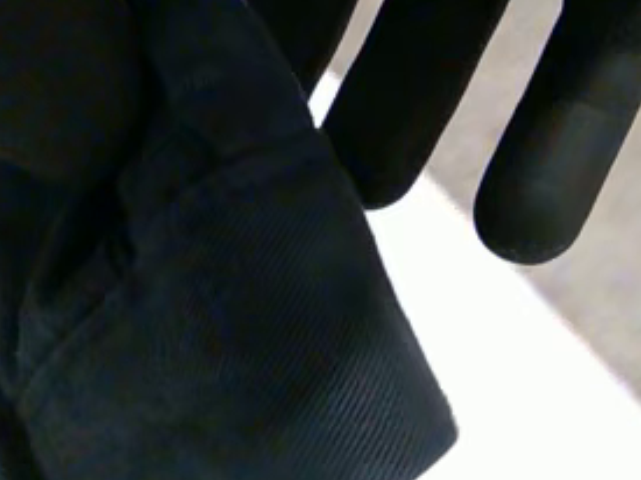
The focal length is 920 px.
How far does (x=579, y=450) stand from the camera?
54.6 cm

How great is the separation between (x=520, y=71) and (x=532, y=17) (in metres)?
0.04

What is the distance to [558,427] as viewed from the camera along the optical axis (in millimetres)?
552

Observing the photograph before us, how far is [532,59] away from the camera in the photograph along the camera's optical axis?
65.8cm

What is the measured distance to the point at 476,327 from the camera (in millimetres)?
569

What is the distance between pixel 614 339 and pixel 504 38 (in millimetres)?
229

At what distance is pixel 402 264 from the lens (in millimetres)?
556

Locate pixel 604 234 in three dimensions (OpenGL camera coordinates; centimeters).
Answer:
(19.9, 0.4, -66.4)

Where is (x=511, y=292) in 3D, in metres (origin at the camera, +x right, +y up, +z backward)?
(0.132, -0.037, -0.655)

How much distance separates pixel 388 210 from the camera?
603 millimetres

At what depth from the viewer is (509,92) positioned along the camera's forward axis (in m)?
0.67

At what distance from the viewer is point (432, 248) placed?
0.61 metres

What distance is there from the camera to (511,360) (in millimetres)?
572

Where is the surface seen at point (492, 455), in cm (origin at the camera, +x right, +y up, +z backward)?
(8.5, -10.8, -46.7)
